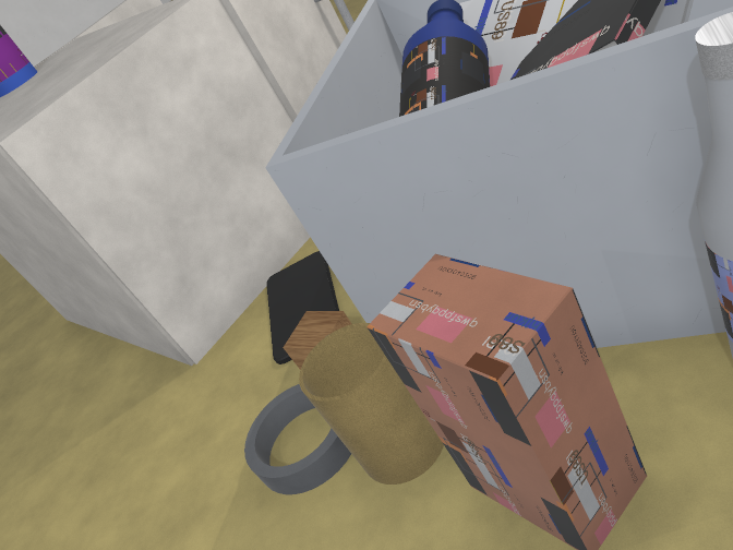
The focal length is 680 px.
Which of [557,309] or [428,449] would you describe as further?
[428,449]

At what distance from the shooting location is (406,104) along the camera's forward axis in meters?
0.480

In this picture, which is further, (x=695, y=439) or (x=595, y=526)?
(x=695, y=439)

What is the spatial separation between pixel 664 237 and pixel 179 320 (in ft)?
1.613

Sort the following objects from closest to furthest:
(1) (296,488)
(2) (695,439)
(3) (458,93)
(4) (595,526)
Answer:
(4) (595,526) < (2) (695,439) < (3) (458,93) < (1) (296,488)

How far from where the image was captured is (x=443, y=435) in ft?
1.389

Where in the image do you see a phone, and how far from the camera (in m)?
[297, 298], 0.729 m

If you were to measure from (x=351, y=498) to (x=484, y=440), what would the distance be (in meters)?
0.169

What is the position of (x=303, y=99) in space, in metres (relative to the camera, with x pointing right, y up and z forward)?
(-0.075, 0.210, 0.809)

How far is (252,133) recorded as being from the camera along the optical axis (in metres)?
0.763

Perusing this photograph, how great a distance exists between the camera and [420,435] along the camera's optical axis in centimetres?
47.9

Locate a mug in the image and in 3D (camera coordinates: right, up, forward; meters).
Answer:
[370, 408], at (0.002, -0.089, 0.448)

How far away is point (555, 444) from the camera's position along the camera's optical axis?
13.52 inches

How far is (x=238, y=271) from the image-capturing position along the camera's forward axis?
30.18 inches

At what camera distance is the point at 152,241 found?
689mm

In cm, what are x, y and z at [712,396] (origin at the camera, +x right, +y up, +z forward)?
(22.0, -7.7, 43.2)

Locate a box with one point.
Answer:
(515,394)

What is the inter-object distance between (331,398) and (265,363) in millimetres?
251

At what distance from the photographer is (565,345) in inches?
13.04

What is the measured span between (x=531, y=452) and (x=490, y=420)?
25 millimetres
